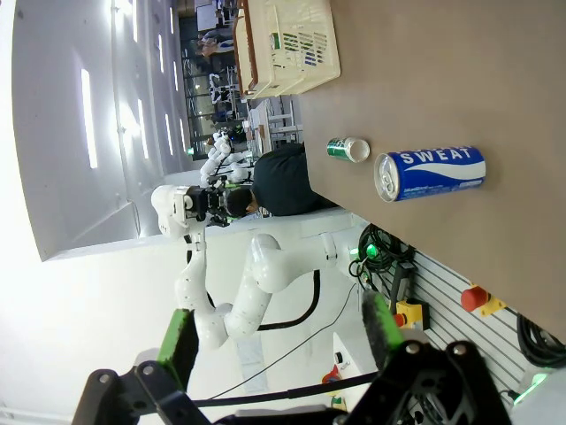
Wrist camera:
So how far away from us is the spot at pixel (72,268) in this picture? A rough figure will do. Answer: 1.84 meters
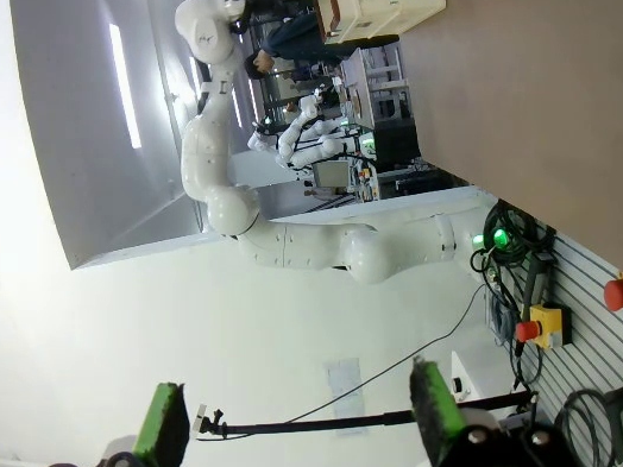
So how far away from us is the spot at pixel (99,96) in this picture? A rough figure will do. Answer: 2.73 meters
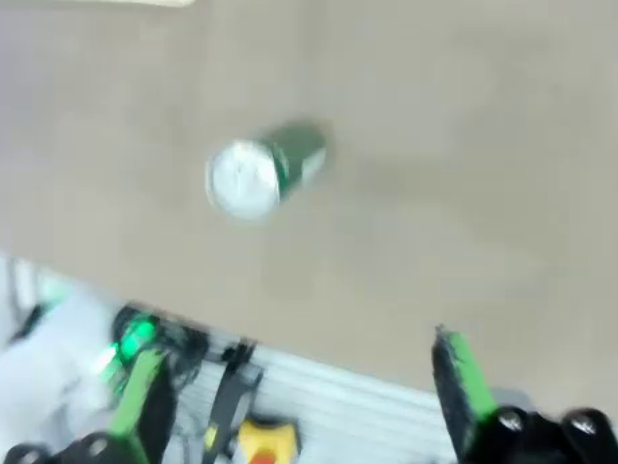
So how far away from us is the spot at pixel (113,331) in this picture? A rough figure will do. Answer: 0.68 meters
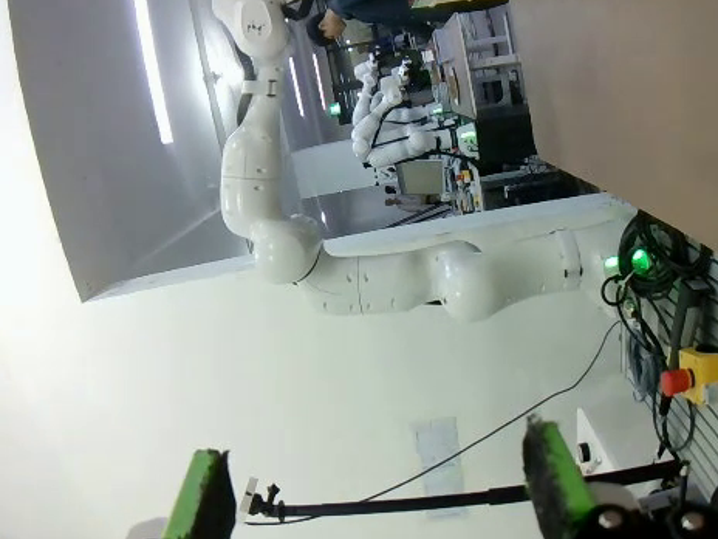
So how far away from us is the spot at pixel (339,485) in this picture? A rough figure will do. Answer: 2.31 meters
